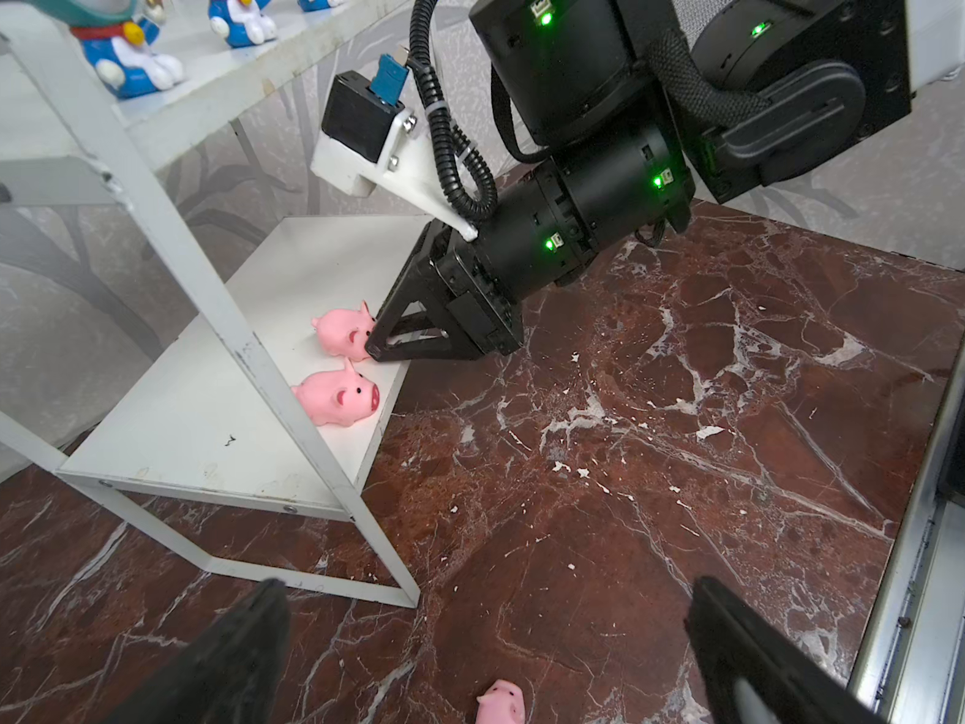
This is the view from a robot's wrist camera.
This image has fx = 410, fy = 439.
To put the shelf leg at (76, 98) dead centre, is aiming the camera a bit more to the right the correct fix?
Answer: No
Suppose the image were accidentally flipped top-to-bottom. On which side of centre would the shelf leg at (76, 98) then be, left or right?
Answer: Left
